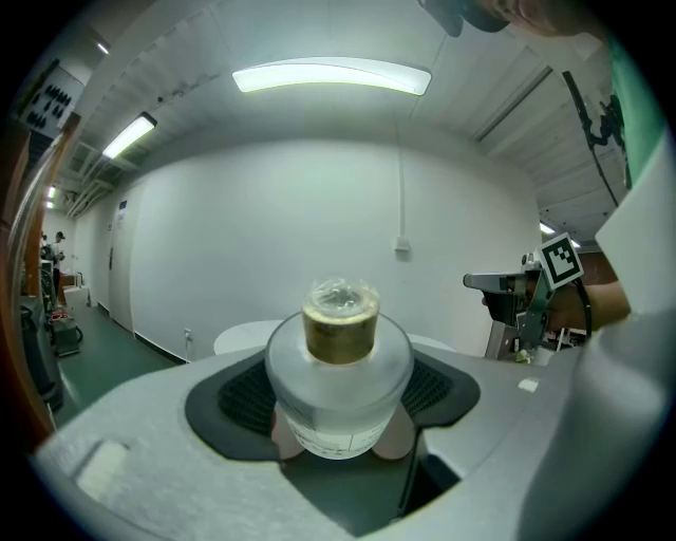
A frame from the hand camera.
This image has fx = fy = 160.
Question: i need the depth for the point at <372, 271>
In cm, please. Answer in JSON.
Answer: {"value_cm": 109.8}

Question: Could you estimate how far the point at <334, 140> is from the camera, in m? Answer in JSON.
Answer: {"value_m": 1.123}

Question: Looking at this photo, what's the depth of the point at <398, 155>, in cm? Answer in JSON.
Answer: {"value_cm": 111.5}

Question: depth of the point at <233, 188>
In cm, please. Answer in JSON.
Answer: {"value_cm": 112.2}

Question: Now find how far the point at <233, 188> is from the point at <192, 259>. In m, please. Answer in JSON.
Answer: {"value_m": 0.717}

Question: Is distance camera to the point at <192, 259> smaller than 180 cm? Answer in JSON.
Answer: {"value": true}

